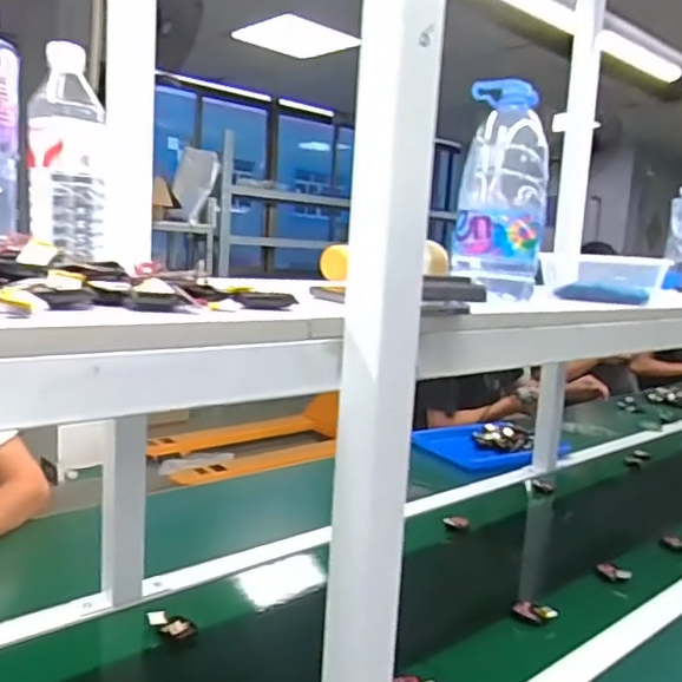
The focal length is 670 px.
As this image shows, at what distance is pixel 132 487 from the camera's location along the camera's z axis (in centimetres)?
81.2

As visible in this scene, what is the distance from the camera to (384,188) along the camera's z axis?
453 millimetres

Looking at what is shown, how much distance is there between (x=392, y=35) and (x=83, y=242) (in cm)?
36.9

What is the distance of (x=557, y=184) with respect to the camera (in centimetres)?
137.6

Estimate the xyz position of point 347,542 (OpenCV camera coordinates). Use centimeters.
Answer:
(0.5, 15.1, 50.2)

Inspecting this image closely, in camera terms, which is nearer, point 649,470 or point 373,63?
point 373,63

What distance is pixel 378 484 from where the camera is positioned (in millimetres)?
481

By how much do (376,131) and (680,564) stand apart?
89.5 centimetres

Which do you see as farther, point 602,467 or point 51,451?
point 51,451

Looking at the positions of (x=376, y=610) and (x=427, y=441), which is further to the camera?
(x=427, y=441)

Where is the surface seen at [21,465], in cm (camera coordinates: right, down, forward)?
(-50.9, 19.9, 106.8)

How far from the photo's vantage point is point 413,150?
45.6cm

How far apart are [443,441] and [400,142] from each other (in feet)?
3.617

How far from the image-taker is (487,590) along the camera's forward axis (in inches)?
68.11

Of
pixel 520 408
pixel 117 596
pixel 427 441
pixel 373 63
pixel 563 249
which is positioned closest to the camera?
pixel 373 63

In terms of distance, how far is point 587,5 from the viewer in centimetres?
127.3

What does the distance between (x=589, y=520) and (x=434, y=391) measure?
0.485 metres

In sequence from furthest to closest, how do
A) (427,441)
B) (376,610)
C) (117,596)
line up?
(427,441) → (117,596) → (376,610)

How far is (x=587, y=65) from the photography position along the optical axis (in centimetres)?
130.0

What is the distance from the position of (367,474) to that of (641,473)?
114.2 cm

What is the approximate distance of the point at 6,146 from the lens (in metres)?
0.561

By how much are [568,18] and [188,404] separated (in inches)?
48.66

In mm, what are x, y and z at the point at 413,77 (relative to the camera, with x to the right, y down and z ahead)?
(48, -175, 445)
